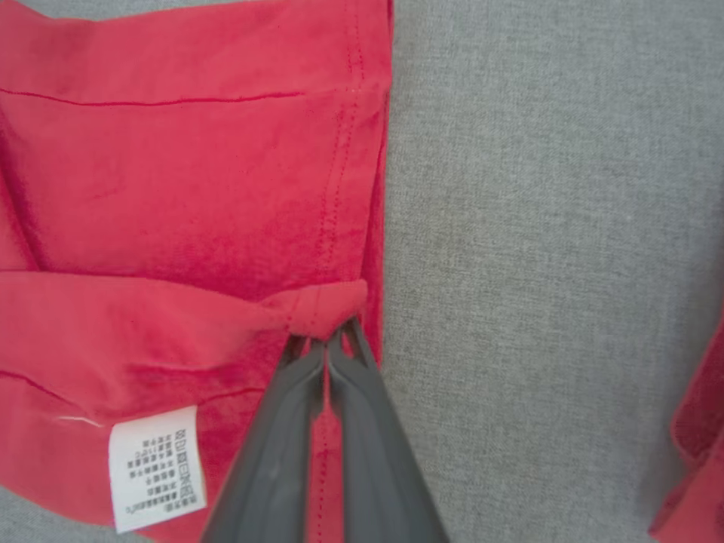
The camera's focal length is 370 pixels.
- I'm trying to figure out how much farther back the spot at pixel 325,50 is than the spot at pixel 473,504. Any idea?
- about 2.0 cm
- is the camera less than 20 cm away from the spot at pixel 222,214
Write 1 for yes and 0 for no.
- 1
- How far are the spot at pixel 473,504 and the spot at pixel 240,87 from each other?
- about 17.5 cm
